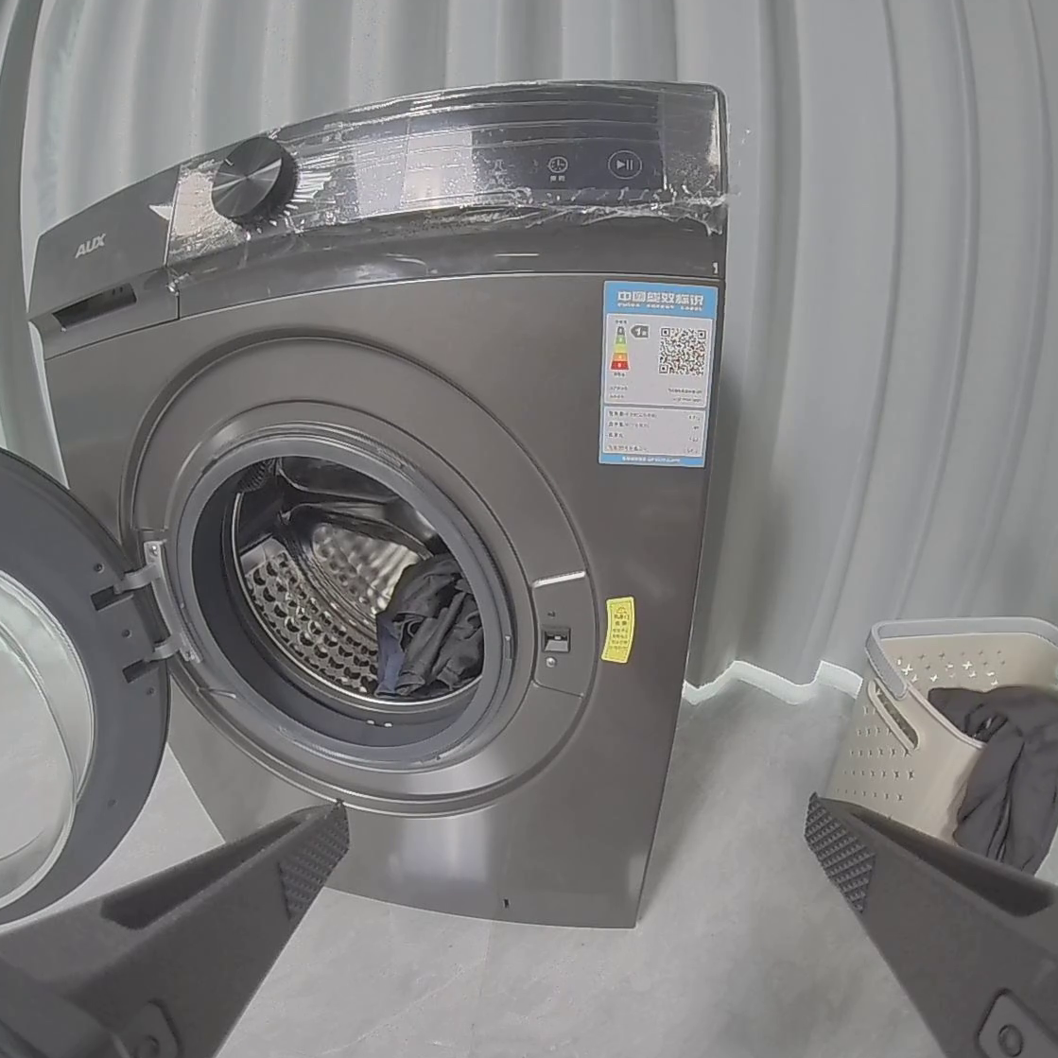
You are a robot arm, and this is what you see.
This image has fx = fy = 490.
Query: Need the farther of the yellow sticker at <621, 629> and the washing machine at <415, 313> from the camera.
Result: yellow sticker
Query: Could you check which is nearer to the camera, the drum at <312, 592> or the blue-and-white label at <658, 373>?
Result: blue-and-white label
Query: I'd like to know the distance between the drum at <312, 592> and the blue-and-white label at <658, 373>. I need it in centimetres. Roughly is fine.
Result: 63
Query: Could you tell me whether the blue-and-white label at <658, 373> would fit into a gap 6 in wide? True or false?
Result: True.
